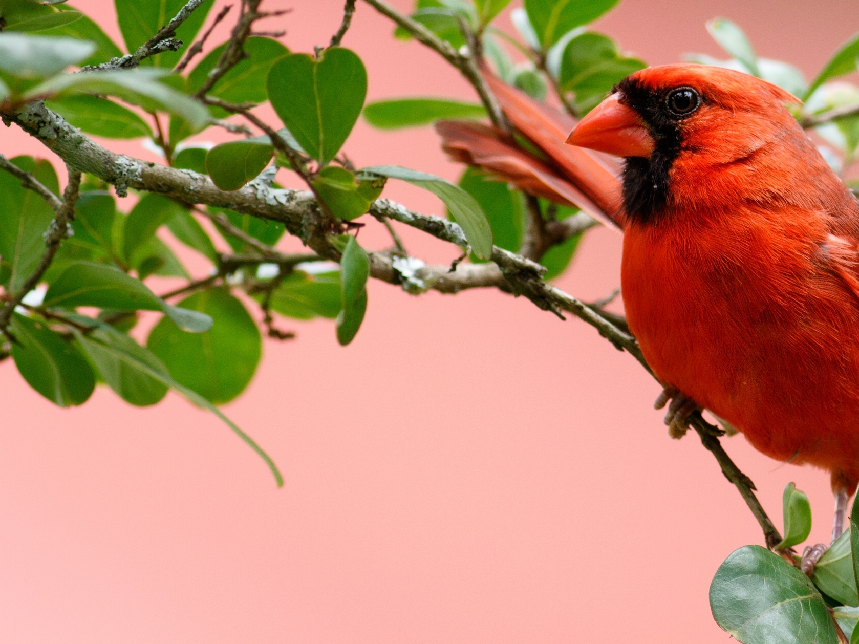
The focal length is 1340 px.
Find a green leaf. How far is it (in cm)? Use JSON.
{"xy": [159, 374], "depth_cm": 25.2}
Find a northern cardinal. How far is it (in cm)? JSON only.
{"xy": [735, 261], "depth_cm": 27.7}
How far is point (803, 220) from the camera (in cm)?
28.9
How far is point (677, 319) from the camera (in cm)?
27.7
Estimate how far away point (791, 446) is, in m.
0.286
